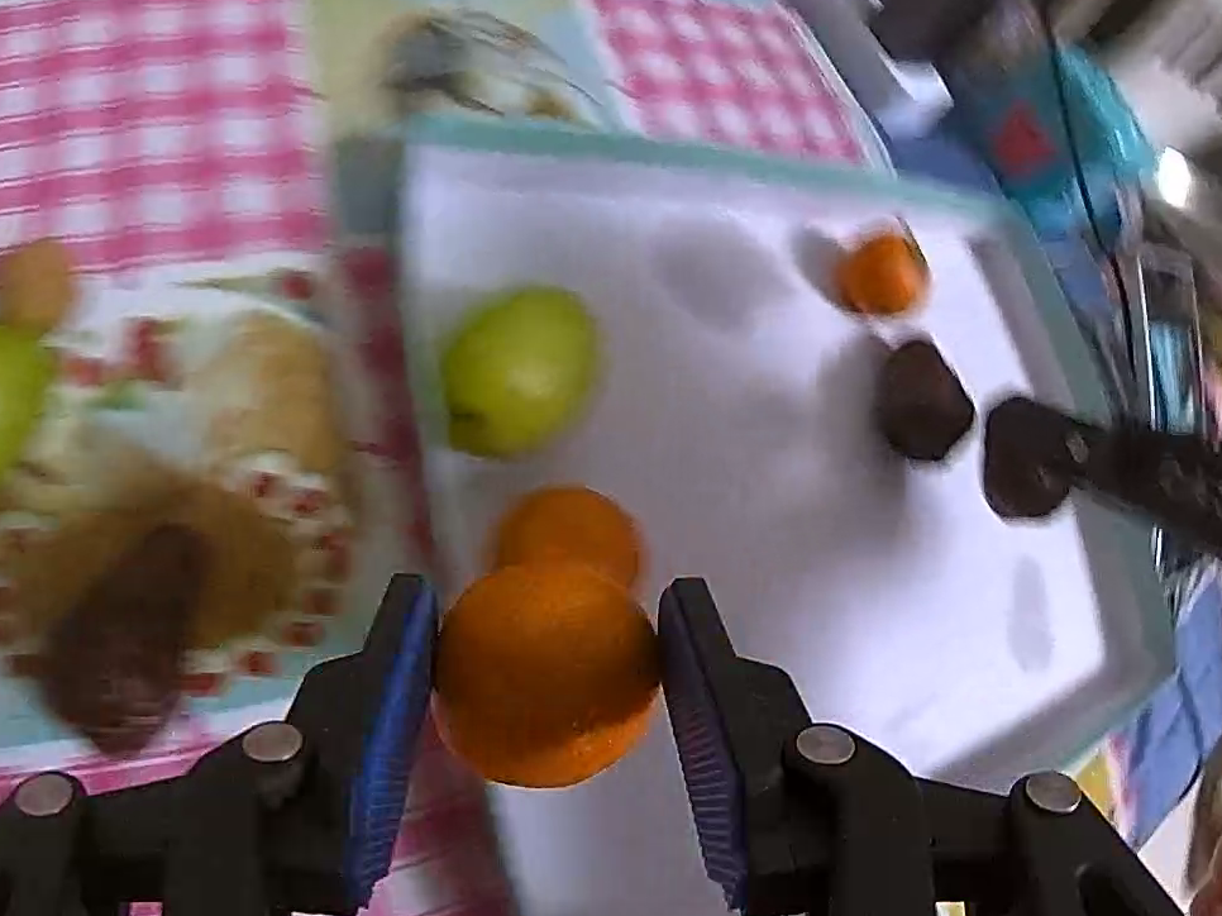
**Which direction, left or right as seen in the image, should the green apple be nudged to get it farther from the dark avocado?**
left

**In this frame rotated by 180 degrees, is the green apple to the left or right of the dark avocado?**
right

